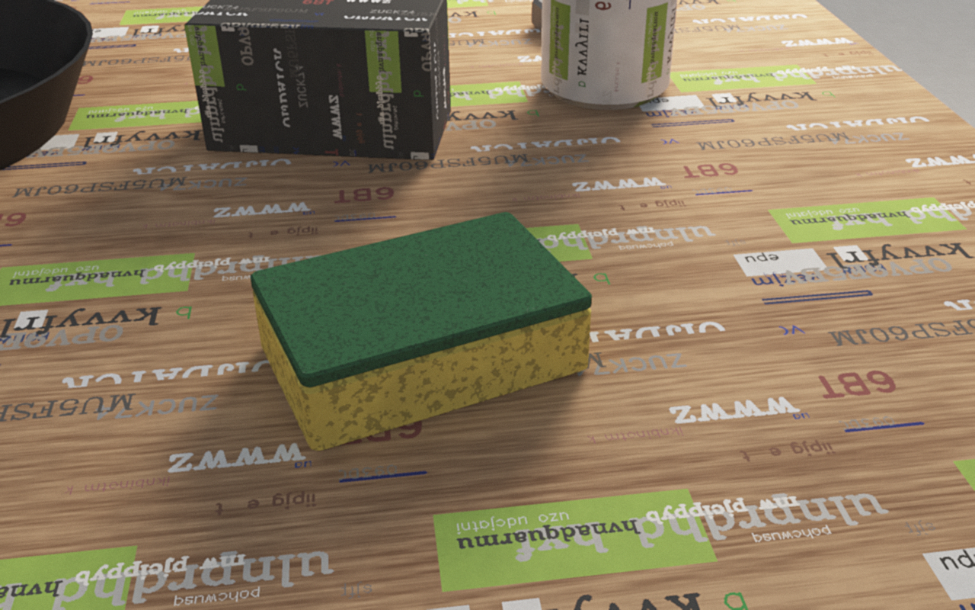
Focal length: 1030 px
Estimate how far from the lens the point at (276, 55) is. I need it in millimetres. Format: JSON
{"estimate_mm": 531}
how far between the sponge at (418, 326) and the box at (322, 76)
I need it in millimetres. Format: JSON
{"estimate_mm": 219}
is the sponge at (418, 326) closer than 570 millimetres to the camera
Format: JSON
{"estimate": true}
Check if the point at (497, 302) is closer to camera than the box at (322, 76). Format: JSON
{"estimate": true}
